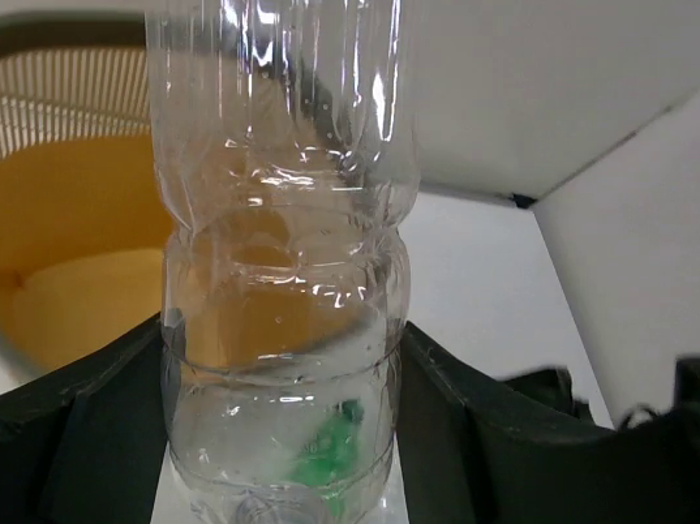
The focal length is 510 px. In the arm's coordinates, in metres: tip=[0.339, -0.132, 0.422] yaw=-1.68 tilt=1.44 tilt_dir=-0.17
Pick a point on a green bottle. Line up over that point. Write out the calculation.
Green bottle: pixel (326, 460)
Spot straight below the gripper: (284, 327)
Error right in the image: about 0.012 m
Error up in the image: about -0.037 m
Image right, in the arm's axes = (cos(yaw), sin(yaw)) = (cos(-1.68), sin(-1.68)) = (-0.109, -0.994)
Image up, in the arm's axes = (-sin(yaw), cos(yaw)) = (0.994, -0.109)
Move = error right * image right + error up * image up = 0.012 * (-0.109, -0.994) + (-0.037) * (0.994, -0.109) = (-0.038, -0.008) m
Target = tip + move = (0.339, -0.132) + (-0.038, -0.008) = (0.301, -0.140) m
Distance to move = sqrt((-0.038)^2 + (-0.008)^2) = 0.039 m
Already lined up (within 0.02 m)? 0.039 >= 0.02, so no
